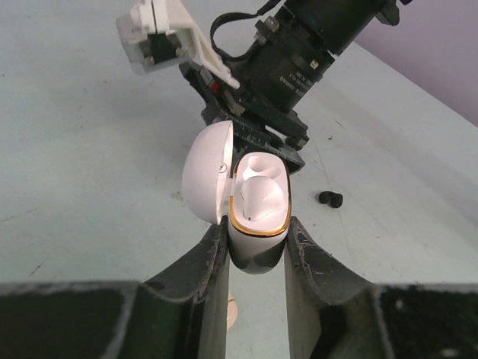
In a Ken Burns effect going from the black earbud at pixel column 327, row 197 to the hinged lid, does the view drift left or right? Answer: left
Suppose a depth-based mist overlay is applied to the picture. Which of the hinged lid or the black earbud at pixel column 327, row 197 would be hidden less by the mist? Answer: the hinged lid
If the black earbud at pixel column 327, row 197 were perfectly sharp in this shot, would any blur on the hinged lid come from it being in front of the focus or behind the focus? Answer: in front of the focus
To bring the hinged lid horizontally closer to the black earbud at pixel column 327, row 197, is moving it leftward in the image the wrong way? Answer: yes
